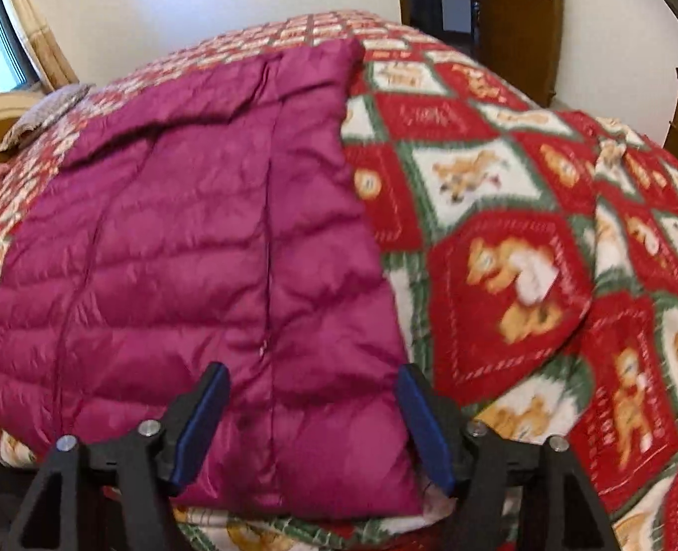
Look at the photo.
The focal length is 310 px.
72 mm: is point (x=525, y=386) farther than that from the camera?
a. Yes
b. No
a
How much greater is the camera distance to point (x=481, y=129) than to point (x=564, y=356)?
a. 122 mm
b. 72 mm
c. 207 mm
a
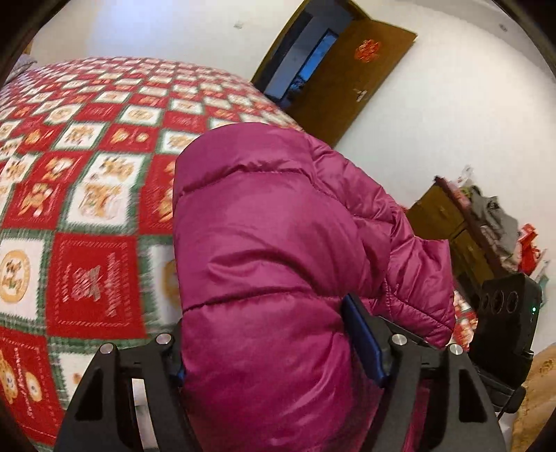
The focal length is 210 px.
67 mm: is point (x=149, y=254) farther than that from the camera?
a. Yes
b. No
a
How much greater is the camera distance to point (x=330, y=387) than to point (x=400, y=403)?
28 mm
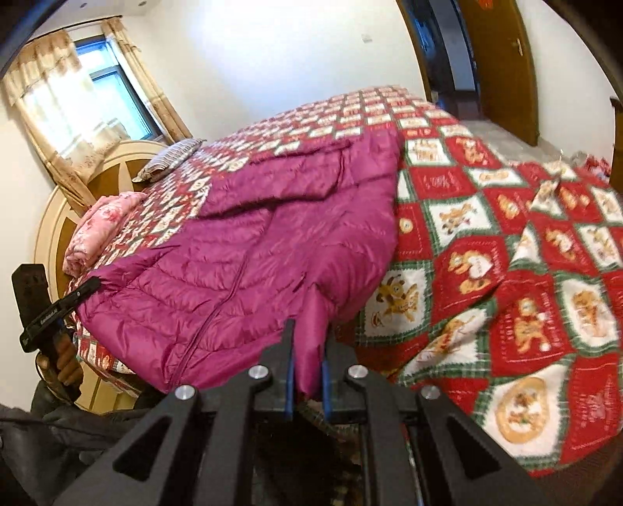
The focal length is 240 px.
89 mm: is point (x=386, y=363) farther than that from the camera?
a. Yes
b. No
a
How much greater is the camera distance to point (x=241, y=134) than to point (x=337, y=164)?
a. 190 mm
b. 535 mm
c. 897 mm
d. 319 mm
c
